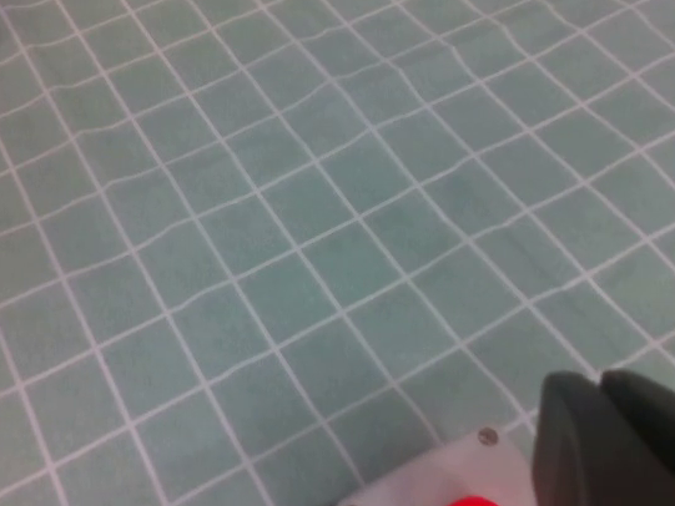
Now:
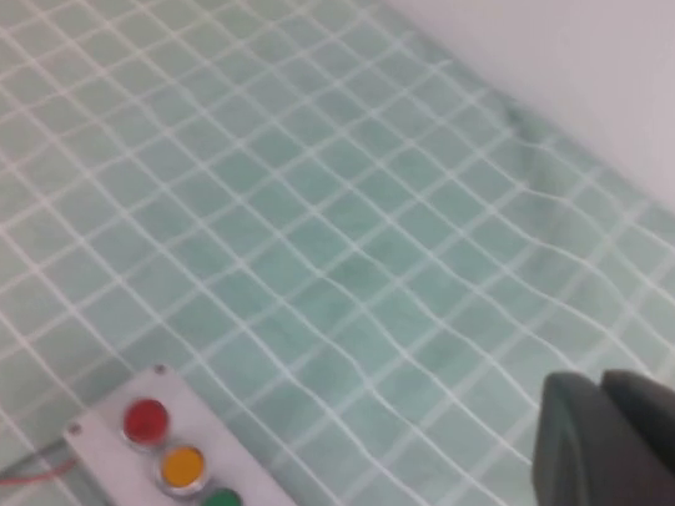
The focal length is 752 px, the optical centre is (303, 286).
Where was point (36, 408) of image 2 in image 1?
[284, 450]
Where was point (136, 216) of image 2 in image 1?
[433, 191]
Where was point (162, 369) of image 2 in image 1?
[492, 437]
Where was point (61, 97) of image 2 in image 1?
[343, 32]
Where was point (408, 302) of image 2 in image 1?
out of view
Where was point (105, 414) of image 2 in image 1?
[401, 501]
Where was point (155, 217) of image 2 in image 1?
[460, 196]
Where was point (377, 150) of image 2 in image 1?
out of view
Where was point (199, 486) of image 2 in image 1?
out of view
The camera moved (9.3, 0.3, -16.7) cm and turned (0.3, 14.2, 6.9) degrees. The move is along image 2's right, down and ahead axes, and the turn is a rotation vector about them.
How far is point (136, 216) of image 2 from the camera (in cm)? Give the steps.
In image 1: (433, 191)
Lens distortion: small
Corrected for the turn = (433, 191) rotated by (-0.3, -14.2, -6.9) degrees = (234, 192)
Parallax in x = 234 - 136 = 98 px
Pixels from centre = 234 - 303 = -69 px
Depth = (focal length · move right - pixels from centre · move ahead) / parallax = (752 · 9.3 - (-69) · (-16.7)) / 98 = (6993.6 - 1152.3) / 98 = 5841.3 / 98 = 59.6 cm
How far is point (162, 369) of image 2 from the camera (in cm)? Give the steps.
In image 1: (492, 437)
Lens distortion: small
Corrected for the turn = (492, 437) rotated by (-0.3, -14.2, -6.9) degrees = (319, 424)
Parallax in x = 319 - 162 = 157 px
Pixels from centre = 319 - 303 = 16 px
Depth = (focal length · move right - pixels from centre · move ahead) / parallax = (752 · 9.3 - 16 · (-16.7)) / 157 = (6993.6 - (-267.2)) / 157 = 7260.8 / 157 = 46.2 cm
